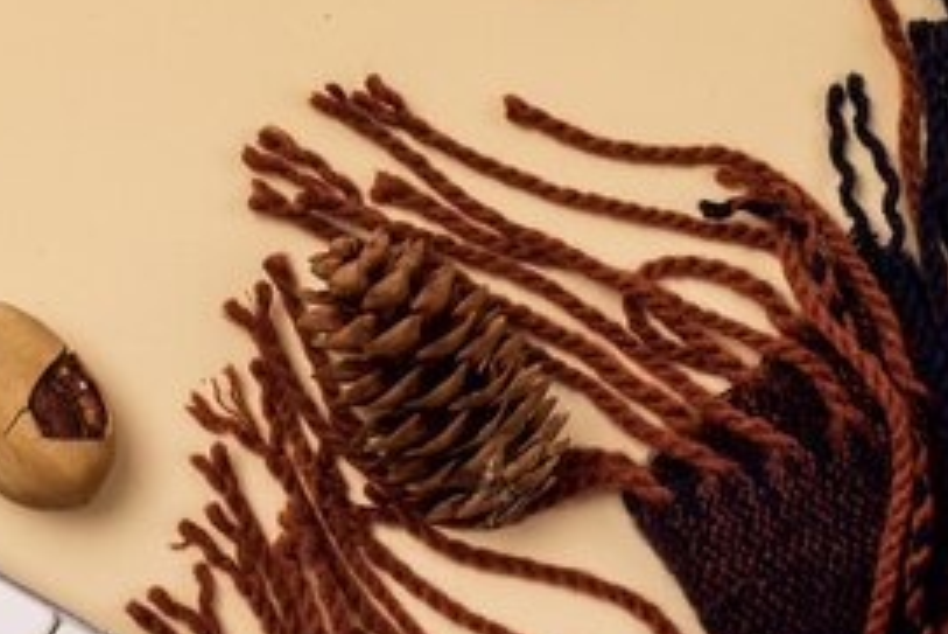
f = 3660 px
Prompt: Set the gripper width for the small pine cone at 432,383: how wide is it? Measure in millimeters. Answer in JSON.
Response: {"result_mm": 33}

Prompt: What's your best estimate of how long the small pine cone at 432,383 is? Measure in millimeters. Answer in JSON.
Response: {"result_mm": 53}

